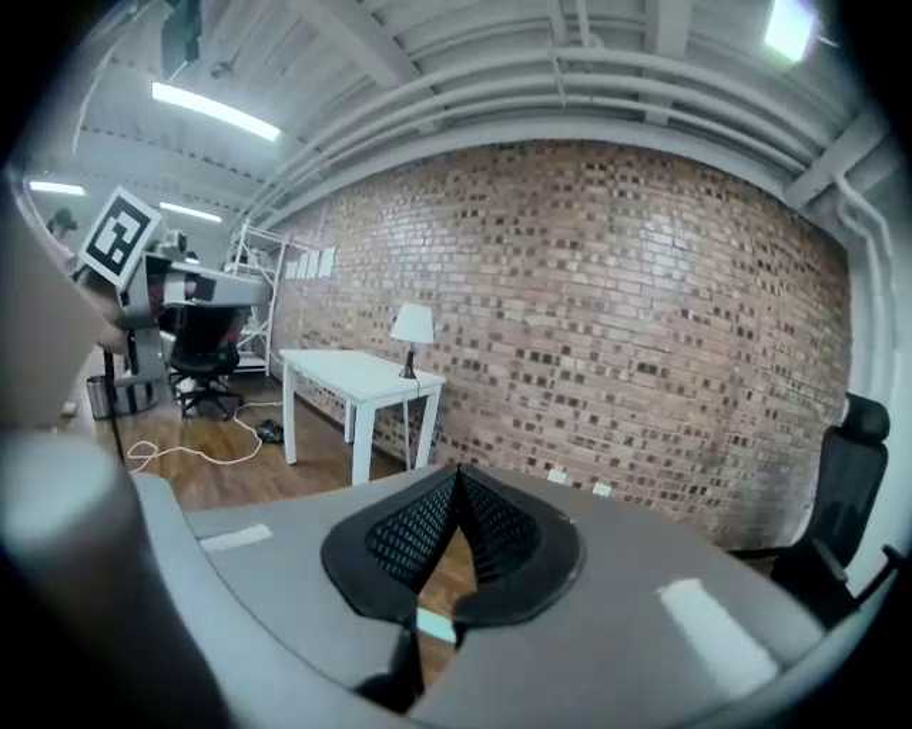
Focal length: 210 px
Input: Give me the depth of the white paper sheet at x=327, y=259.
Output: 1.797 m.
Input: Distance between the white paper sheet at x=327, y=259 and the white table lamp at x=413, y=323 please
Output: 1.567 m.
